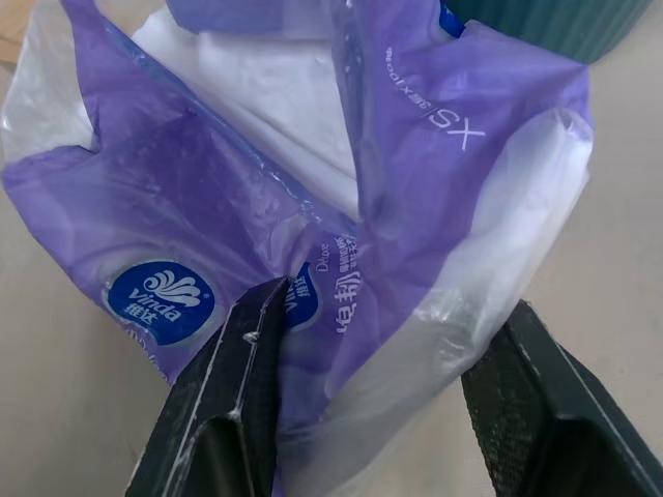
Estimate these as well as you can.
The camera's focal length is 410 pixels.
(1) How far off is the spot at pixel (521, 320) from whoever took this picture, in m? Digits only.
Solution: 0.067
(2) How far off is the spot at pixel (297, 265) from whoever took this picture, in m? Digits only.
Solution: 0.104
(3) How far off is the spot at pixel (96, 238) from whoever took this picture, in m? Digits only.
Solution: 0.109
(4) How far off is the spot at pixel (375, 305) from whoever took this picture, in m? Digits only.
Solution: 0.071
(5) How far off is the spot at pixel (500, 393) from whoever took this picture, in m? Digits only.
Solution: 0.066
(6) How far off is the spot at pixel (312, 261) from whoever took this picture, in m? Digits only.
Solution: 0.100
